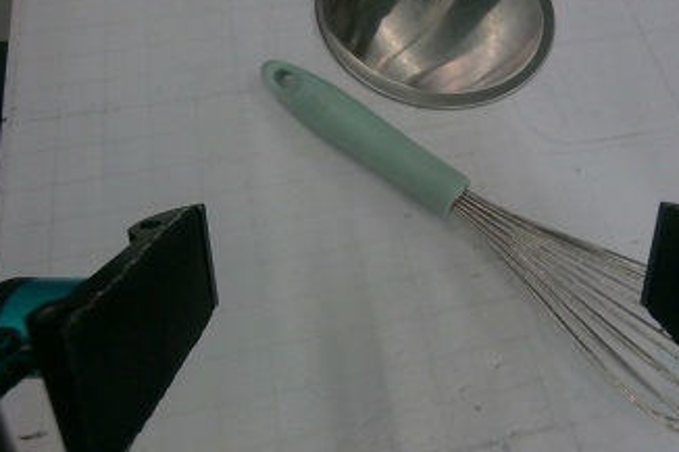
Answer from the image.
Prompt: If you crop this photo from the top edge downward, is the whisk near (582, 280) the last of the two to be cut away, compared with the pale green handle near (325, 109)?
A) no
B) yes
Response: B

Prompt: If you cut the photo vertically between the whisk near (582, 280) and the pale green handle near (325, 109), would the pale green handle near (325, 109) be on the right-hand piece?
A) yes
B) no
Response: B

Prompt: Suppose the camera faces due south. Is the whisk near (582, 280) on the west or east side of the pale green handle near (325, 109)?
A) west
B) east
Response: A

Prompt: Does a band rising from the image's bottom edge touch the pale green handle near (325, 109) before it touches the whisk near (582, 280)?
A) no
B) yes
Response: A

